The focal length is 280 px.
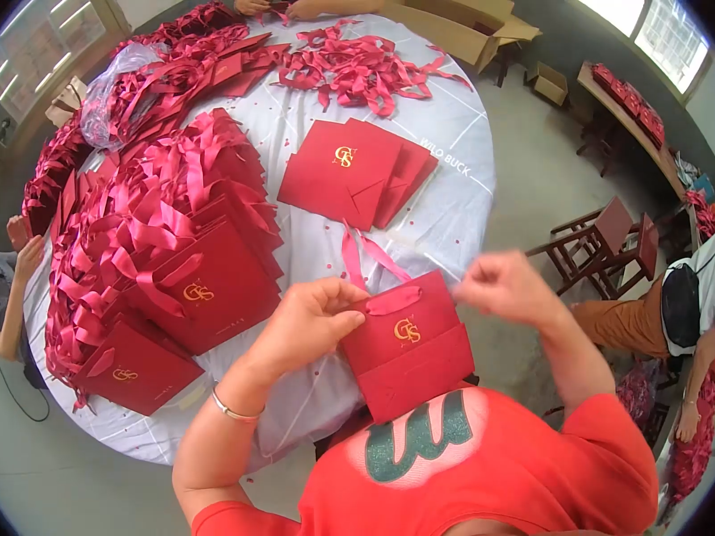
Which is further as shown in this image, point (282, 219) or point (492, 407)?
point (282, 219)

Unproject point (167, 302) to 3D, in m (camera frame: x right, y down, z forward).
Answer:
(-0.181, 0.032, 0.216)

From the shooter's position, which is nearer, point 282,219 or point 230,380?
point 230,380

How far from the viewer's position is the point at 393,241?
345 millimetres

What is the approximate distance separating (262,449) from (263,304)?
0.180m

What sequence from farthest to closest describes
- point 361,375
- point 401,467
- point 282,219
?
point 282,219, point 361,375, point 401,467

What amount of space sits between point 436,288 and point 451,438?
0.548 ft

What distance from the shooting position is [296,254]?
0.336m

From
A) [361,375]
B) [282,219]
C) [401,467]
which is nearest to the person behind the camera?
[401,467]

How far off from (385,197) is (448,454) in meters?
0.302

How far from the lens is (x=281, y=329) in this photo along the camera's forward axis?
228mm

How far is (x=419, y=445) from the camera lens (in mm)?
229

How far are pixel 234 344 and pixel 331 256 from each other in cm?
16.2

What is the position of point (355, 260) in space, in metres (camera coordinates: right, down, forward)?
(-0.002, -0.009, 0.338)

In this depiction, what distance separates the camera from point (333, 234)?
0.348 m

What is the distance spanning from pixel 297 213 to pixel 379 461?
1.025 feet

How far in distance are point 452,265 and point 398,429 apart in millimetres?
203

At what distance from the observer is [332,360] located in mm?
295

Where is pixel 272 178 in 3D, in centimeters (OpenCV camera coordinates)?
(-12.5, -13.3, 37.9)

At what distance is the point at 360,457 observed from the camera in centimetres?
23.1

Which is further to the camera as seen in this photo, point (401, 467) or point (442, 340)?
point (442, 340)

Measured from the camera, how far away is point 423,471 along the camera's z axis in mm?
200

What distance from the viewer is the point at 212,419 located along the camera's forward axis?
204 mm
